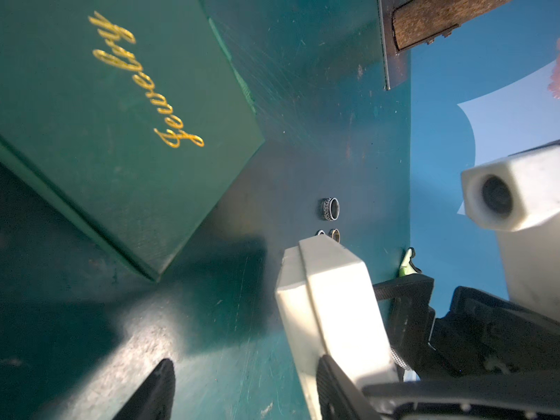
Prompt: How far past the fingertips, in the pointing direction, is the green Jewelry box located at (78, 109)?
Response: That'd be 8 mm.

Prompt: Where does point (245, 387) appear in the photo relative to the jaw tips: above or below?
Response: Point (245, 387) appears below the jaw tips in the photo.

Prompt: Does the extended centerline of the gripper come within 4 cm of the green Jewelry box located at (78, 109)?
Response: No

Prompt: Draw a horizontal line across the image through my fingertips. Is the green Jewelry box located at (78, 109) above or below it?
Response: In the image, the green Jewelry box located at (78, 109) is above the fingertips.

